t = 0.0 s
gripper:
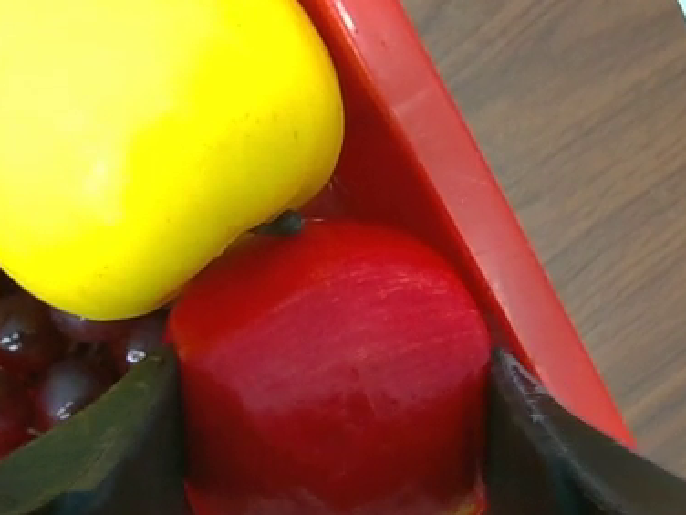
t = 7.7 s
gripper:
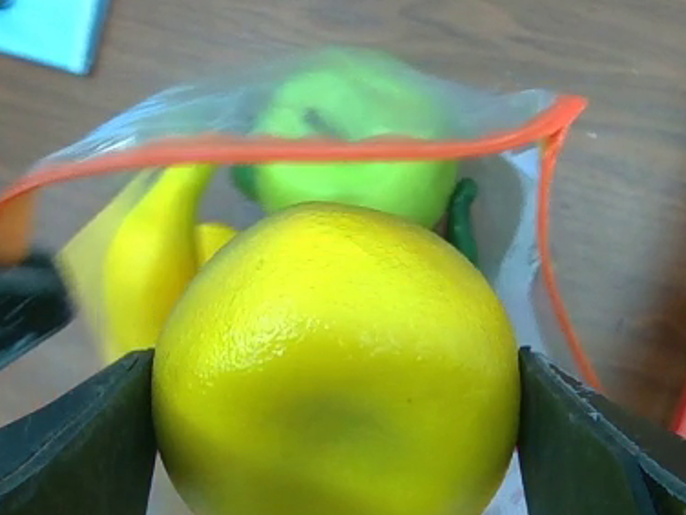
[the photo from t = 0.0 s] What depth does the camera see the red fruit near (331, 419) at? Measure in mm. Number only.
127

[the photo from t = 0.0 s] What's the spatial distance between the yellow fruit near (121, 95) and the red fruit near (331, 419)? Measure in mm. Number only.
65

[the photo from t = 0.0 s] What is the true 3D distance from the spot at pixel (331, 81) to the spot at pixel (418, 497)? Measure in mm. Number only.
78

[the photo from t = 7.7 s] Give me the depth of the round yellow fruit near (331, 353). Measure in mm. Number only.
118

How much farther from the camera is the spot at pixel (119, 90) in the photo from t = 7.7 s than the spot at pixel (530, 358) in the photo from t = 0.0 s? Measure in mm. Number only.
262

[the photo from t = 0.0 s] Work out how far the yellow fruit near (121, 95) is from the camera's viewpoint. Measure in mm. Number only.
116

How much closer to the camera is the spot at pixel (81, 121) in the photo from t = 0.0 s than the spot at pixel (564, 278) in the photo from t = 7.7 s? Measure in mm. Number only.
245

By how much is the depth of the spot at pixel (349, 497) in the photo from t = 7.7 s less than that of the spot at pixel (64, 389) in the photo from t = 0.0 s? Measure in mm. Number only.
46

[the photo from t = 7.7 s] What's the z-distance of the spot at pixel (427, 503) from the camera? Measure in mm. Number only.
126

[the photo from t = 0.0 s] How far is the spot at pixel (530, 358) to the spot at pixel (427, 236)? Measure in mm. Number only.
35

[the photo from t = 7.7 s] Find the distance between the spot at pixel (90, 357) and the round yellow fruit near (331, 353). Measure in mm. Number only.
332

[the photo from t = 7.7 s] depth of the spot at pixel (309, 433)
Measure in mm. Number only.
121

